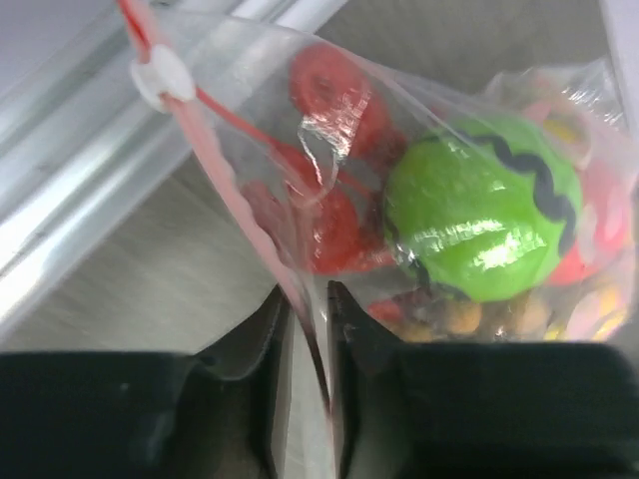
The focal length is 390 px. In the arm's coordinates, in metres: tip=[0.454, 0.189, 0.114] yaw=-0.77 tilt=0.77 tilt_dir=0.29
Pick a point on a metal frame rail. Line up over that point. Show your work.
Metal frame rail: pixel (91, 200)
Going straight down, the gripper lands at: (243, 239)
Offset right in the image: about -0.077 m
Offset up in the image: about 0.027 m
Image right, in the arm's axes = (cos(yaw), sin(yaw)) = (cos(-0.77), sin(-0.77)) = (0.718, -0.696)
Image up, in the arm's axes = (-sin(yaw), cos(yaw)) = (0.696, 0.718)
Move = offset right * image right + offset up * image up = -0.077 * (0.718, -0.696) + 0.027 * (0.696, 0.718) = (-0.036, 0.073) m
Goal = tip + move = (0.454, 0.189) + (-0.036, 0.073) = (0.418, 0.262) m
Length of the move = sqrt((-0.036)^2 + 0.073^2) = 0.081 m
Lined up to begin with (within 0.02 m)? 0.081 >= 0.02, so no
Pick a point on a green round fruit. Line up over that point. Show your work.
Green round fruit: pixel (479, 210)
Going straight down, the gripper lands at: (243, 239)
Offset right in the image: about 0.081 m
Offset up in the image: about 0.026 m
Image right, in the arm's axes = (cos(yaw), sin(yaw)) = (cos(-0.77), sin(-0.77)) = (0.718, -0.696)
Image up, in the arm's axes = (-sin(yaw), cos(yaw)) = (0.696, 0.718)
Move = offset right * image right + offset up * image up = 0.081 * (0.718, -0.696) + 0.026 * (0.696, 0.718) = (0.076, -0.038) m
Goal = tip + move = (0.454, 0.189) + (0.076, -0.038) = (0.530, 0.151) m
Length of the move = sqrt(0.076^2 + (-0.038)^2) = 0.085 m
Lined up to begin with (within 0.02 m)? 0.085 >= 0.02, so no
